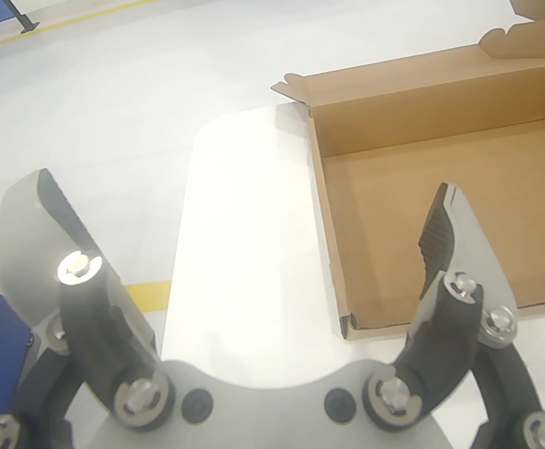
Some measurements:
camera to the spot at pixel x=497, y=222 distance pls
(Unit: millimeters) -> 319 mm
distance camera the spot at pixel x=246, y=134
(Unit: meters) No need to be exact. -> 0.46 m
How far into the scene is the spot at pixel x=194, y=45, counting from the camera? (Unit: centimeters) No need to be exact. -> 201 cm
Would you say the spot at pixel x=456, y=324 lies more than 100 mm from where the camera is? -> nope
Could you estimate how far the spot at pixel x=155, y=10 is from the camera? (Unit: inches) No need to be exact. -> 95 in
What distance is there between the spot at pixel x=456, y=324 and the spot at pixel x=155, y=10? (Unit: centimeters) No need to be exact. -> 305 cm
